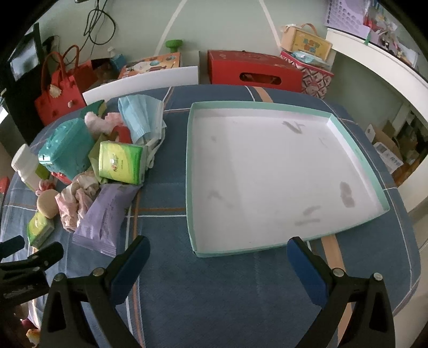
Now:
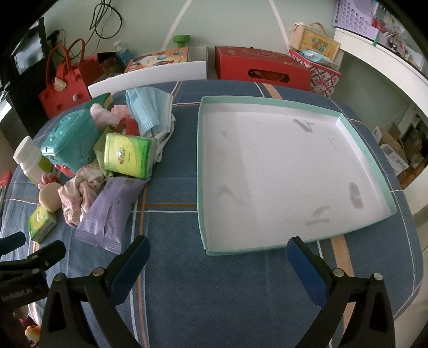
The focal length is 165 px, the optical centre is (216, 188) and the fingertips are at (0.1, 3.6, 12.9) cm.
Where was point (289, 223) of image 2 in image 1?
[279, 224]
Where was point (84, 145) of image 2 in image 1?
[80, 153]
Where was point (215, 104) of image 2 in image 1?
[205, 110]
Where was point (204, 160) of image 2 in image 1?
[194, 166]
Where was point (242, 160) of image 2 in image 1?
[232, 164]
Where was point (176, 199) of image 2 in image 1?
[168, 204]
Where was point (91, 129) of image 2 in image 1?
[85, 137]
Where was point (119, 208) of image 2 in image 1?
[113, 213]
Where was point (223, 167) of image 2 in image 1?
[213, 171]
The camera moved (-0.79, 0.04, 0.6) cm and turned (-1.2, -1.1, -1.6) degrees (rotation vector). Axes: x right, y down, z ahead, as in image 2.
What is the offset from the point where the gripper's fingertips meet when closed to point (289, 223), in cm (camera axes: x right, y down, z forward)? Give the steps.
Match in image 1: (279, 224)
Lens distortion: small
Without the rotation = (279, 224) rotated by (1.2, 1.1, 1.6) degrees = (281, 222)
Shift in x = 281 − 289 = -8 px, too small to triangulate
Depth by eye ≈ 16.0 cm
Right of the camera ≈ 7.7 cm
Down from the camera ≈ 3.7 cm
Offset = (right, down, depth) − fingertips = (7.7, 3.7, 16.0) − (0.1, 3.6, 12.9) = (7.6, 0.1, 3.1) cm
Is that point where the fingertips would close? no
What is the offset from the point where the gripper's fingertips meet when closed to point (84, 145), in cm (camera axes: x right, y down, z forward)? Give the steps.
Match in image 1: (80, 153)
Lens distortion: too large to triangulate
Depth by eye ≈ 16.2 cm
Right of the camera ≈ -17.7 cm
Down from the camera ≈ -5.8 cm
Offset = (right, down, depth) − fingertips = (-17.7, -5.8, 16.2) − (0.1, 3.6, 12.9) = (-17.8, -9.4, 3.3) cm
Is that point where the fingertips would close? no
